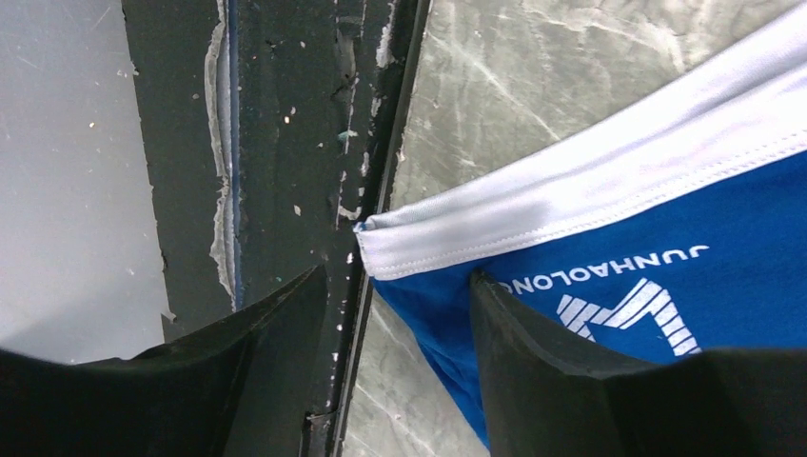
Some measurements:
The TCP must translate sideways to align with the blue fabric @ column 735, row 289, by 10 cm to the right.
